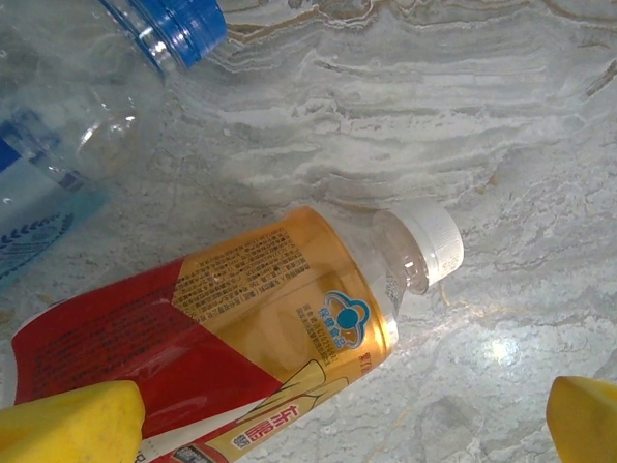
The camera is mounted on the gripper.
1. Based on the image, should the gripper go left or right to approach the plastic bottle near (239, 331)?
left
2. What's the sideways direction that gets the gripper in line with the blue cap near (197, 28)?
left
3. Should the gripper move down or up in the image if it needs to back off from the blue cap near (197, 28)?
down
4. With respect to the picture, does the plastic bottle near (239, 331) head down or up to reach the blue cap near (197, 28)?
up
